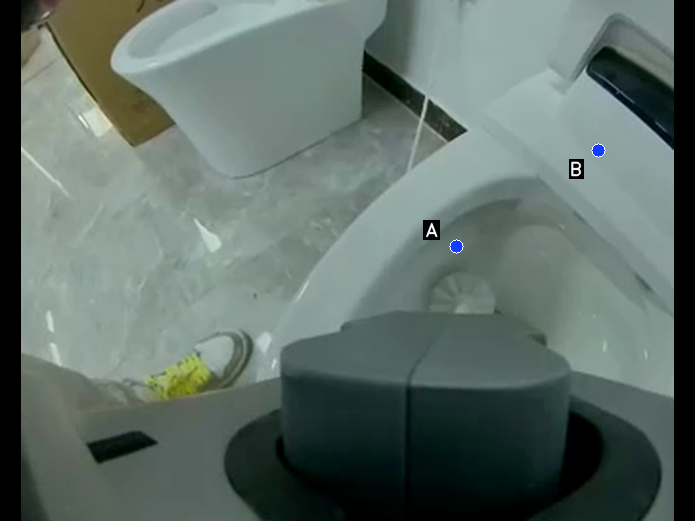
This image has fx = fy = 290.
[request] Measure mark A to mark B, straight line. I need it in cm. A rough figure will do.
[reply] A straight line from mark A to mark B would be 20 cm long.
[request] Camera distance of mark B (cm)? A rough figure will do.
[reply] The distance between the camera and mark B comes out to 19 cm.
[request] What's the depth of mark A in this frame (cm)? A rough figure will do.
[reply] The z-distance from the camera to mark A is 35 cm.
